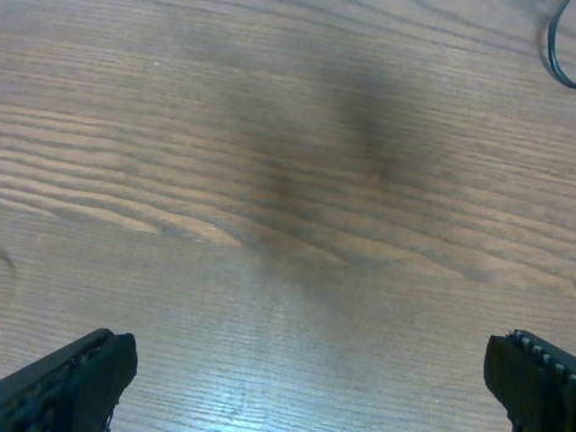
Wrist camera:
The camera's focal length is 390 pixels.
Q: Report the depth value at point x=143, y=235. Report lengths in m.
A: approximately 0.288 m
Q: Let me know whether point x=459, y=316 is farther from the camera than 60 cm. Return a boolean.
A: false
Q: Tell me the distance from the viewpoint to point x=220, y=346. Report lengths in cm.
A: approximately 26.7 cm
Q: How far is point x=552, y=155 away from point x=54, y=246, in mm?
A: approximately 382 mm
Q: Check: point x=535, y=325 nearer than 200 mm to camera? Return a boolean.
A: false
